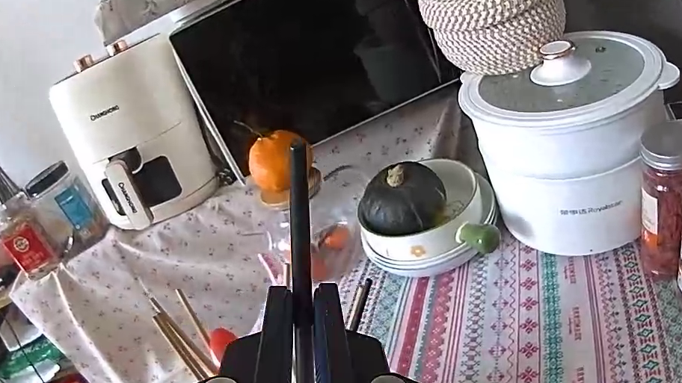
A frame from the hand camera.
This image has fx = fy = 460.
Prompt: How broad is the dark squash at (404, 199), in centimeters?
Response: The span of the dark squash at (404, 199) from edge to edge is 10 cm.

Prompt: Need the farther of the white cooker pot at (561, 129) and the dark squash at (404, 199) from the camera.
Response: Comparing the dark squash at (404, 199) and the white cooker pot at (561, 129), the more distant object is the dark squash.

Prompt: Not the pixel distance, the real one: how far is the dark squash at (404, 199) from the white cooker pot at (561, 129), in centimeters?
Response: The actual distance between the dark squash at (404, 199) and the white cooker pot at (561, 129) is close to 20 cm.

